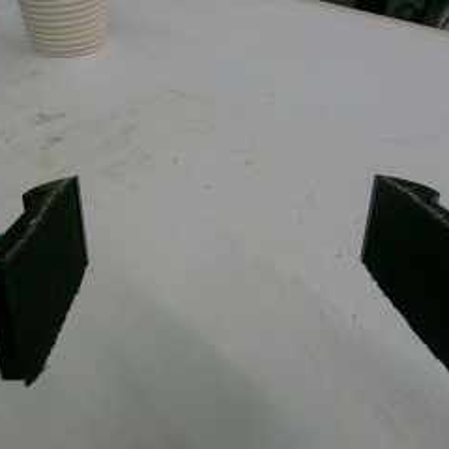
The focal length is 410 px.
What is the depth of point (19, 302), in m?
0.075
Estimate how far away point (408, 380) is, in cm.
15.2
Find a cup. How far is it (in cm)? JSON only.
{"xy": [64, 23], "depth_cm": 34.1}
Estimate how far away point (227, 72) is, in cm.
33.0
